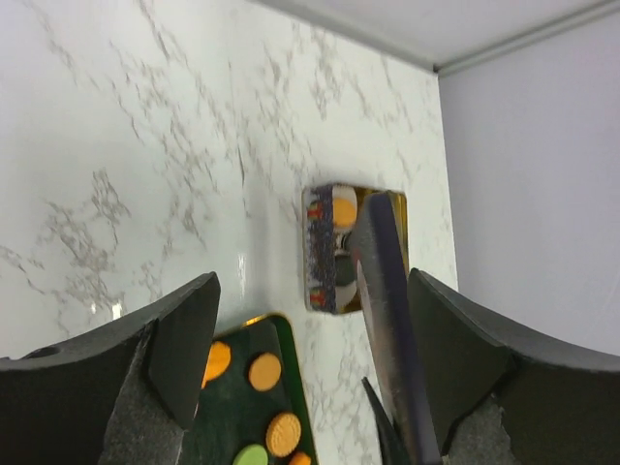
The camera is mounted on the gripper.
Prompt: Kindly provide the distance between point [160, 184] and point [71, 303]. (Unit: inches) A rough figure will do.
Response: Around 5in.

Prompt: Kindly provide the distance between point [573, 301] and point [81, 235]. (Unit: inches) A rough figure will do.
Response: Around 31in.

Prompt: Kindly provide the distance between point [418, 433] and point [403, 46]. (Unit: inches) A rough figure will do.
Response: Around 27in.

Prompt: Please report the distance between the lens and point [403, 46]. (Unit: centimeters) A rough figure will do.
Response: The camera is 71cm from point [403, 46].

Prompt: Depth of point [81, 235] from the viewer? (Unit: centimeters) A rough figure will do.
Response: Depth: 33cm.

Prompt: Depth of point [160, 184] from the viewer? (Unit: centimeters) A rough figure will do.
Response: It's roughly 38cm from the lens.

